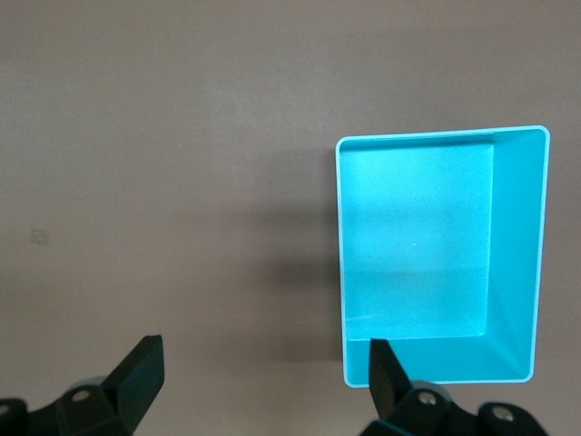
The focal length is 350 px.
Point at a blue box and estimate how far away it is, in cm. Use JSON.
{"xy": [517, 263], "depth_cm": 45.9}
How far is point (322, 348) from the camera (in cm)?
55.1
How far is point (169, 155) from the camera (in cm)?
51.5
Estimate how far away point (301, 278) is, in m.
0.535
